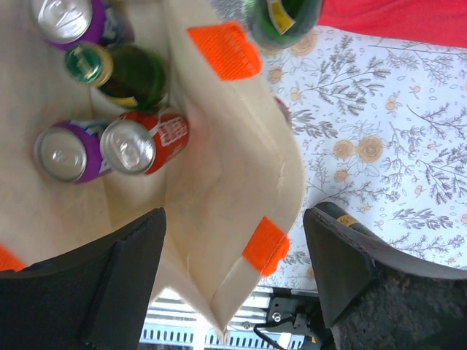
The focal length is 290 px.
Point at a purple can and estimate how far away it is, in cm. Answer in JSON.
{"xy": [62, 17], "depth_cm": 24.4}
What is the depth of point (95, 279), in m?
0.078
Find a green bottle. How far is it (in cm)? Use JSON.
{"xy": [109, 73], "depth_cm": 20.0}
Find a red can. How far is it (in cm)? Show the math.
Pixel: (139, 146)
Edge pixels: (142, 112), (148, 173)
Size in the image = √((148 − 142)² + (173 − 112)²) = 61 px
Real size ≈ 6.0 cm
Distance = focal length × real size ÷ size in the image = 290 × 6.0 ÷ 61 = 28.5 cm
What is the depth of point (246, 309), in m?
0.473
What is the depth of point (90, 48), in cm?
18.9
